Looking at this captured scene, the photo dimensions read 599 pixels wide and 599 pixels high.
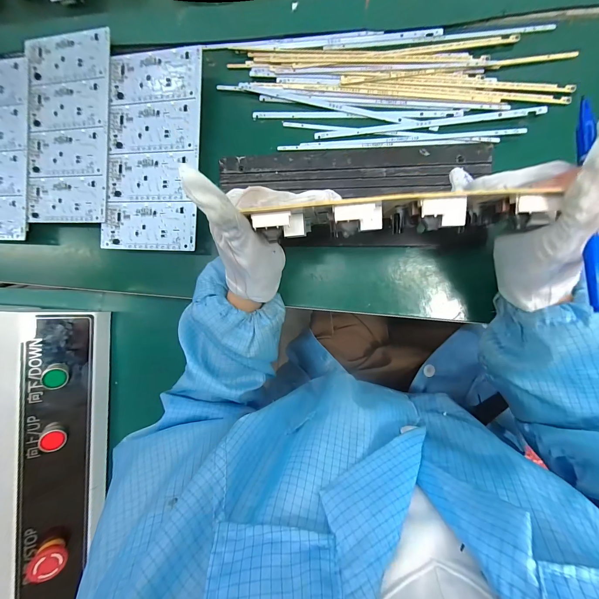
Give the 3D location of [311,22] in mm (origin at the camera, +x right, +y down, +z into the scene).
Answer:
(13, -301, 300)

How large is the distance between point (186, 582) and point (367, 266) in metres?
0.286

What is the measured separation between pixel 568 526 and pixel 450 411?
5.25 inches

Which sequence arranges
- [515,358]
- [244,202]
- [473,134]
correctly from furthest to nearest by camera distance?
[473,134] → [515,358] → [244,202]

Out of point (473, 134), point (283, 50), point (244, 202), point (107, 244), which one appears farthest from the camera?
point (107, 244)

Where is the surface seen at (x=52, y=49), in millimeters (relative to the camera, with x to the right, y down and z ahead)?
(-298, -302, 334)

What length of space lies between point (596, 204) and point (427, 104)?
200 mm

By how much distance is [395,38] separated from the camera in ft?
0.927

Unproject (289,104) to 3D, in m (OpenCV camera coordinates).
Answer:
(-0.011, -0.216, 0.306)

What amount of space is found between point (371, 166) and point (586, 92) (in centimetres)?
20.1

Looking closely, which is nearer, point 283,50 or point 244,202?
point 244,202

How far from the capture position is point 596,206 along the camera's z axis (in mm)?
149

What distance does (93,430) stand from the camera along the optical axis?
0.388 meters

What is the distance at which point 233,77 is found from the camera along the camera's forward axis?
0.314m

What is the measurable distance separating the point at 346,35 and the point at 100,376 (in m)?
0.530

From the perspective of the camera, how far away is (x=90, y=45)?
0.321 m

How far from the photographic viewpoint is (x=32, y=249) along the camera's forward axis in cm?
39.3

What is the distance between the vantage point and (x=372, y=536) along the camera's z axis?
155 millimetres

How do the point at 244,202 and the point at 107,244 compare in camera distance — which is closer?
the point at 244,202

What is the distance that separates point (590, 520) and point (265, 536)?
0.200 m

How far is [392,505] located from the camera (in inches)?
6.72

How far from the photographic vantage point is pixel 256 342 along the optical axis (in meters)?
0.264
